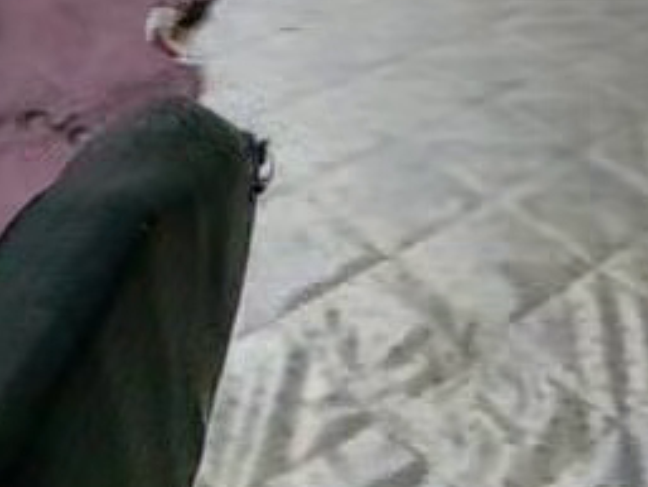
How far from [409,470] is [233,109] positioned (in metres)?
0.36

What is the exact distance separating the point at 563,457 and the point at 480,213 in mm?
208

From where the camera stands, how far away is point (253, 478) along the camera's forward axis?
22.27 inches

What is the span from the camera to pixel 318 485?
0.56m

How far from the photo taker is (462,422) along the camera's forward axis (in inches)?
23.10

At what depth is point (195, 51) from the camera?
34.72 inches

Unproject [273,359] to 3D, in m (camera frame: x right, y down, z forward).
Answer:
(-0.027, 0.066, 0.626)

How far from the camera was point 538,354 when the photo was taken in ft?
2.04

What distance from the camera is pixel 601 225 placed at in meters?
0.71

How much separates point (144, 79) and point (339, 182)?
0.591 ft

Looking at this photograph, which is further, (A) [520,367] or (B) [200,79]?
(B) [200,79]

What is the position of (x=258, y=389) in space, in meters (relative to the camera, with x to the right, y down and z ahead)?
(-0.034, 0.080, 0.608)

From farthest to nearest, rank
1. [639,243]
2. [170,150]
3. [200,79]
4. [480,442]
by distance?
[200,79] > [639,243] > [480,442] > [170,150]

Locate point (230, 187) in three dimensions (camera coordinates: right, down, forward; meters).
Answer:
(-0.008, -0.005, 0.095)

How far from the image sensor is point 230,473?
0.57m

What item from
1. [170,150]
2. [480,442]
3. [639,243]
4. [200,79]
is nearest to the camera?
[170,150]

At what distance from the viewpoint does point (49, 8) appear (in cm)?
88.5

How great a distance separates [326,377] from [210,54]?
36.6 cm

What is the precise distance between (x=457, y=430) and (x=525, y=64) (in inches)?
15.70

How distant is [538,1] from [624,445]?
0.52 metres

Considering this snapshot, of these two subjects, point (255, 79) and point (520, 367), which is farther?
point (255, 79)

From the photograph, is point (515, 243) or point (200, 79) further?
point (200, 79)

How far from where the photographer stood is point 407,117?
810 millimetres
